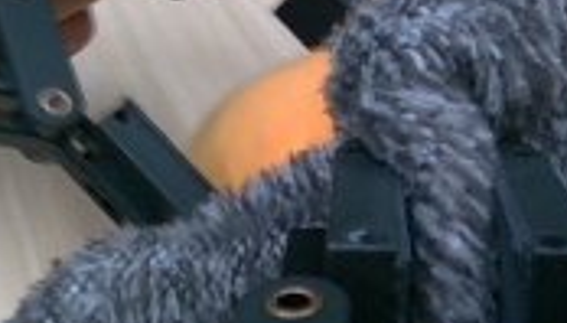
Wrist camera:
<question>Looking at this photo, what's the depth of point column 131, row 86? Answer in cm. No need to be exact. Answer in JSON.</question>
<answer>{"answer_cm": 30}</answer>
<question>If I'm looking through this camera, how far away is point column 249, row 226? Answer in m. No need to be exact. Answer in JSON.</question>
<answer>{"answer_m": 0.09}</answer>
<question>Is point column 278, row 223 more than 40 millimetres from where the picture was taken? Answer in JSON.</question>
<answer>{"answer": true}</answer>
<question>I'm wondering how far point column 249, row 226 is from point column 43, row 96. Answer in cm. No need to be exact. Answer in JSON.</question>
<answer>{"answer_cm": 6}</answer>
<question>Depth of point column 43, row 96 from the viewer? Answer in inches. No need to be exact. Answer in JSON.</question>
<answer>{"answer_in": 5}</answer>
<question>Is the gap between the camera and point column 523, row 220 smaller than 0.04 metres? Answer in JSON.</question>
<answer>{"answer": false}</answer>
